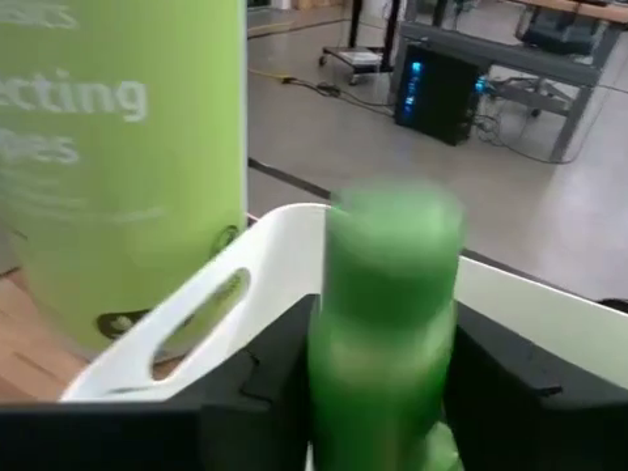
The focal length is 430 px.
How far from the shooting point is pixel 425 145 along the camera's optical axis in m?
2.333

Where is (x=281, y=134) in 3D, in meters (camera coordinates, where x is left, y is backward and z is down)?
(0.171, -2.348, -0.556)

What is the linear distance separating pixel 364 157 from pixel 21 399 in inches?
82.01

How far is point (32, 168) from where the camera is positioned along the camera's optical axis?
0.491 ft

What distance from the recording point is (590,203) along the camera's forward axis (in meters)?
1.944

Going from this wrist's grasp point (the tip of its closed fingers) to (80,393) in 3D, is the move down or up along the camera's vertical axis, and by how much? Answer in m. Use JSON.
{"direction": "down", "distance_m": 0.024}

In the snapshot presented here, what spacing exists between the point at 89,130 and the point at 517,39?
3.048 metres

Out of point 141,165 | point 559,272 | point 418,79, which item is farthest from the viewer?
point 418,79

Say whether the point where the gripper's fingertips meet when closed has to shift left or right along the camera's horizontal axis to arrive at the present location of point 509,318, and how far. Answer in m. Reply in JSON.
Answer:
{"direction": "right", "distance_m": 0.064}

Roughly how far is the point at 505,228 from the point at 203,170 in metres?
1.791

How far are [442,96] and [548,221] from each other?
903 mm

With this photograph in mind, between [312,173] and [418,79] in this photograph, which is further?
[418,79]

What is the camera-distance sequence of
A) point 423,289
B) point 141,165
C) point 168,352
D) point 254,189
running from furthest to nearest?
point 254,189
point 168,352
point 141,165
point 423,289

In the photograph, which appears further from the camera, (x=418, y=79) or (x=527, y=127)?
(x=527, y=127)

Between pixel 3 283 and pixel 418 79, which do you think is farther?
pixel 418 79

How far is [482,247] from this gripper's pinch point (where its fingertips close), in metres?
1.654

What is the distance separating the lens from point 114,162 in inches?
5.92

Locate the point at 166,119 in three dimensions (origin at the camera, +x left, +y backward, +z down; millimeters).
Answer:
(51, -150, -40)

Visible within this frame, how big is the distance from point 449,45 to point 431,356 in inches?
101.50

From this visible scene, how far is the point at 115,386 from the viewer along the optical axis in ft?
0.422

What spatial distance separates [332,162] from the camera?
2.115 metres

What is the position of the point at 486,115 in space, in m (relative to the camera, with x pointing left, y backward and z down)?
(-1.046, -2.510, -0.726)

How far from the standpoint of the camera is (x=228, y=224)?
201 millimetres

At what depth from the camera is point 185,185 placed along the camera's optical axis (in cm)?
17.0

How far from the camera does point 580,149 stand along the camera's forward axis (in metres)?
2.432

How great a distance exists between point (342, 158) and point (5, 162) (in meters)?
2.057

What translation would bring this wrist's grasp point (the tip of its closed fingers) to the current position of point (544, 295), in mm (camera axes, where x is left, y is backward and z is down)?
(-72, -51, 5)
